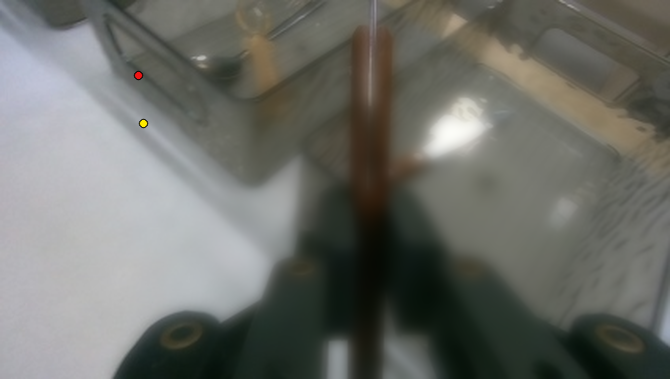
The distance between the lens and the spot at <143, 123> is 9.1 inches.
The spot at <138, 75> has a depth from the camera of 8.5 inches.
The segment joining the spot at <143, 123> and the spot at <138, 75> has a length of 1.3 inches.
